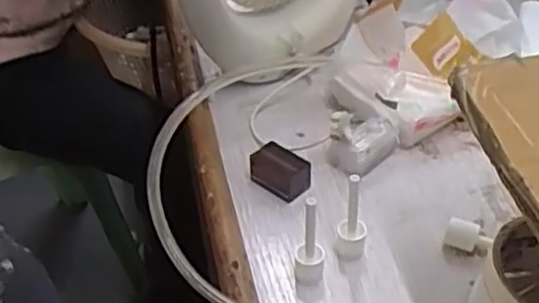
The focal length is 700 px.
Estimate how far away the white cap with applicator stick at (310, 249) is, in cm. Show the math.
Edges: (309, 197), (309, 285)
True size ≈ 5.3 cm
Size in pixels = 285 - 197 = 88 px
Depth = focal length * true size / size in pixels = 700 * 5.3 / 88 = 42.2 cm
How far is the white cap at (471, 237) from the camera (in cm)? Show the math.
Edges: (446, 228), (492, 243)
True size ≈ 3.2 cm
Size in pixels = sqrt((492 - 446)^2 + (243 - 228)^2) = 48 px
Depth = focal length * true size / size in pixels = 700 * 3.2 / 48 = 46.7 cm
